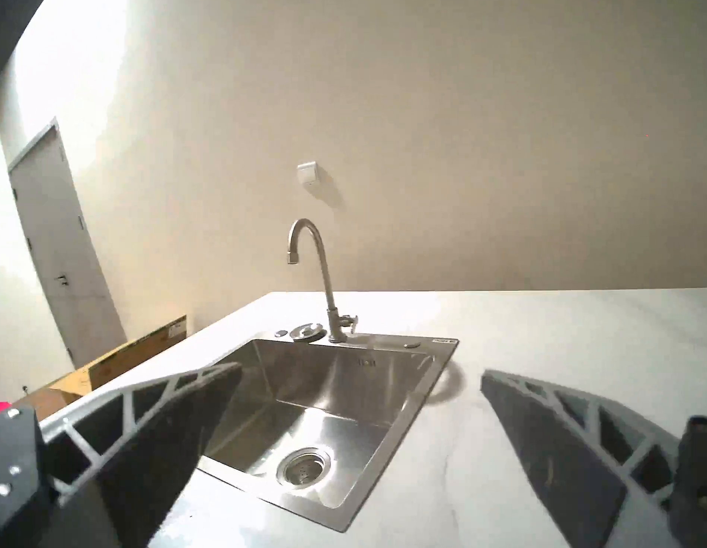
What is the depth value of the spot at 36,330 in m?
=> about 3.03 meters
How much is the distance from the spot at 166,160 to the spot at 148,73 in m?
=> about 0.42 meters
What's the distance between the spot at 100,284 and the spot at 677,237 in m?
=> about 3.13 meters
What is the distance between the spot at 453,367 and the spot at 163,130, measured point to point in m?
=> about 1.69 meters
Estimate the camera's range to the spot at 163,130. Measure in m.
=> about 1.62 meters
